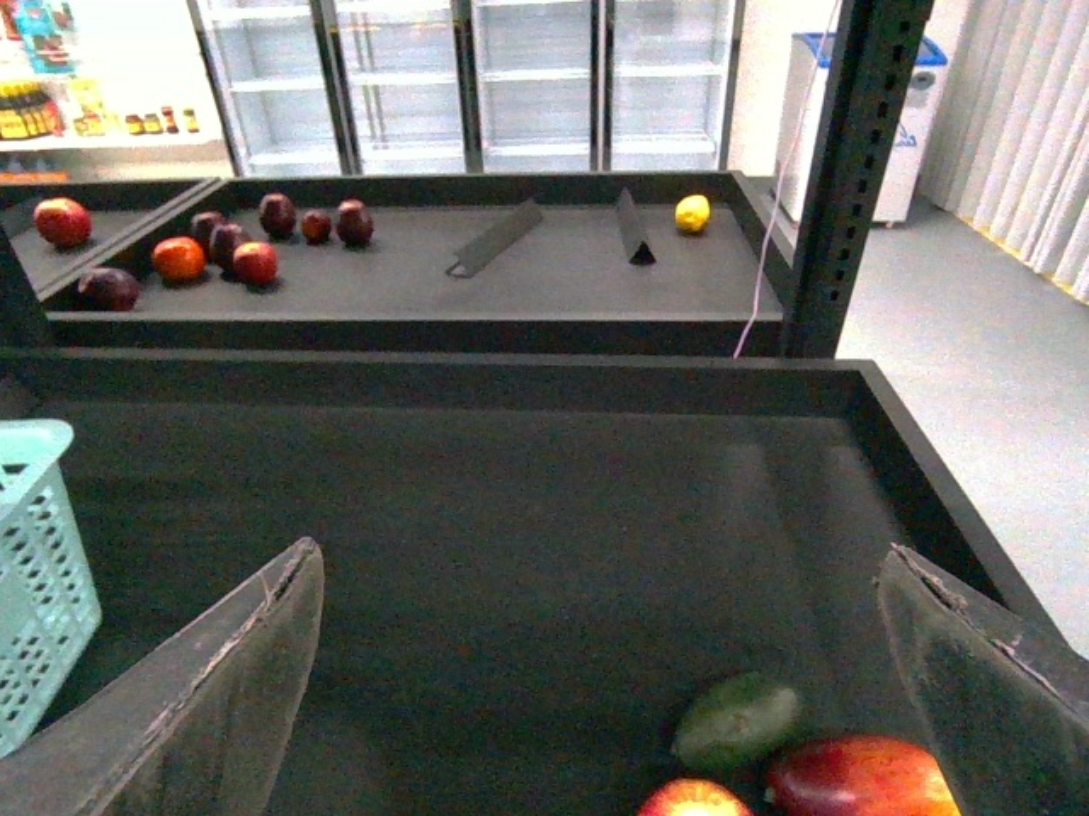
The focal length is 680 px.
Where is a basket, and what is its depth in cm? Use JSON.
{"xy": [34, 580], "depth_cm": 47.3}
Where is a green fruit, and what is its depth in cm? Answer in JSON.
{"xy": [735, 719], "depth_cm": 46.0}
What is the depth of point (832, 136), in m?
0.698
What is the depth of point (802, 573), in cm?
62.6
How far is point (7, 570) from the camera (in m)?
0.446
